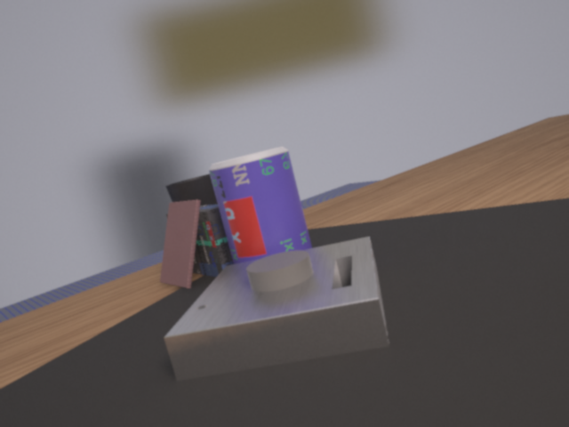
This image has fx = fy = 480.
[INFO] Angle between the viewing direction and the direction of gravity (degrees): 81°
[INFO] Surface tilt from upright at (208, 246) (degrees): 0°
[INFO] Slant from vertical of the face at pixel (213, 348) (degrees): 0°
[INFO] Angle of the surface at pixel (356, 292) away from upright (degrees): 90°
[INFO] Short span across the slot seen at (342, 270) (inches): 0.5 in
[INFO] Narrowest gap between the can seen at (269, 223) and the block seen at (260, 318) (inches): 0.7 in
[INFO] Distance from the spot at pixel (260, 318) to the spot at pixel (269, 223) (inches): 6.2 in
